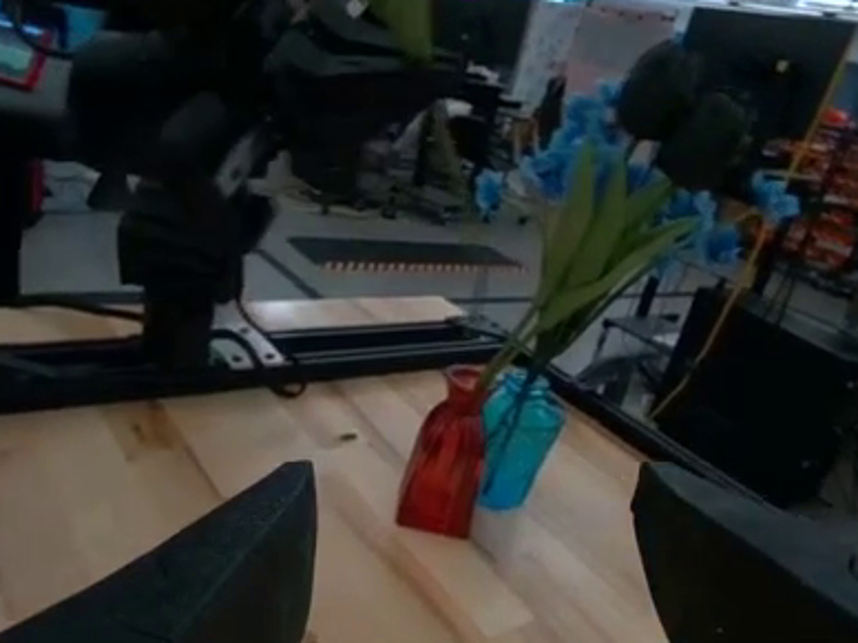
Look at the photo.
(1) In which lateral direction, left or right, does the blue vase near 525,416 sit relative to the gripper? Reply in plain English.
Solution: From what I can see, right.
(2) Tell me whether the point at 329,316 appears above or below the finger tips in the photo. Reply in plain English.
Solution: In the photo, the point at 329,316 is above the finger tips.
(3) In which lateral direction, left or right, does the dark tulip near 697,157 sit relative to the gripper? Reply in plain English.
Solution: From what I can see, right.
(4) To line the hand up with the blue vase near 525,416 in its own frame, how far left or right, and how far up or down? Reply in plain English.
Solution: The gripper should go 6.7 centimeters right and 15.9 centimeters down.
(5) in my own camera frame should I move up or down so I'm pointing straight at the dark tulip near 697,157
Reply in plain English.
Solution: Up in the wrist-cam view.
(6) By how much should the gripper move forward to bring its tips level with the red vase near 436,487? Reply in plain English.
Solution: Approximately 32.9 centimeters.
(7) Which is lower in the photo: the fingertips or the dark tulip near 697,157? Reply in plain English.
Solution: The fingertips are lower in the photo.
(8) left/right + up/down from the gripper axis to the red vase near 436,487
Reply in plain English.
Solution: To center the red vase near 436,487 on the tool axis, the gripper moves 0.3 centimeters right and 18.9 centimeters down.
